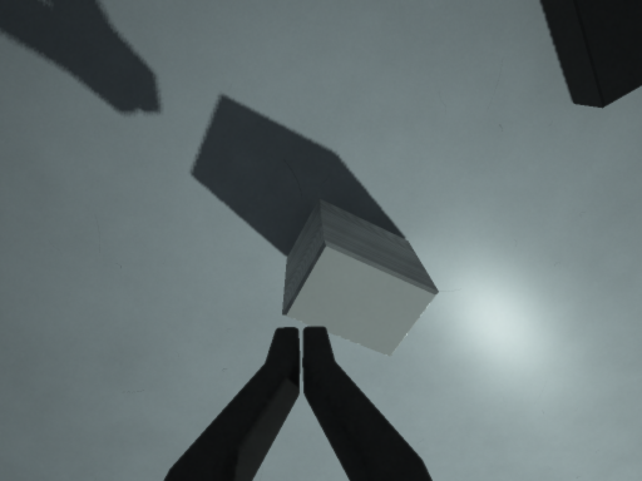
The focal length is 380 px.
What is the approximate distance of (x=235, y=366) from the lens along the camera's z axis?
23.9 centimetres

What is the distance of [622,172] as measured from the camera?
19.5cm

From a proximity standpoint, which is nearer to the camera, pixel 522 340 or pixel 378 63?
pixel 378 63

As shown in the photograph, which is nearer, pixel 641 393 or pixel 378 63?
pixel 378 63

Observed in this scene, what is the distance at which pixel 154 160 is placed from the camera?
182mm

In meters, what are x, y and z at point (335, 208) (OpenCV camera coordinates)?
(0.007, -0.016, 0.190)

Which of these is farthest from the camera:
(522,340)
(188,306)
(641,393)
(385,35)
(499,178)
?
(641,393)

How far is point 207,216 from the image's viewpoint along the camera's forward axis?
0.20m

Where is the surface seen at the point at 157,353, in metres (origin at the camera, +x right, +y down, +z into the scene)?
(-0.101, 0.070, 0.232)

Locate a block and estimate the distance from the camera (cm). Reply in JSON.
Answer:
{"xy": [355, 279], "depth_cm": 15.2}

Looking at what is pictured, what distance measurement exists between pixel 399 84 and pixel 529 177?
0.09 m

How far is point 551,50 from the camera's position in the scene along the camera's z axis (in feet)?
0.56

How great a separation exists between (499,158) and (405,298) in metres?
0.09

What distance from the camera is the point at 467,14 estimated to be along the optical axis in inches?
6.36

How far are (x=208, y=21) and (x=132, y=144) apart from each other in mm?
66

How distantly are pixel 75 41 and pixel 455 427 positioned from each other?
1.048 ft

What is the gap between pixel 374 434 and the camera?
87mm

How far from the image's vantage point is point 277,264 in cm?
20.9
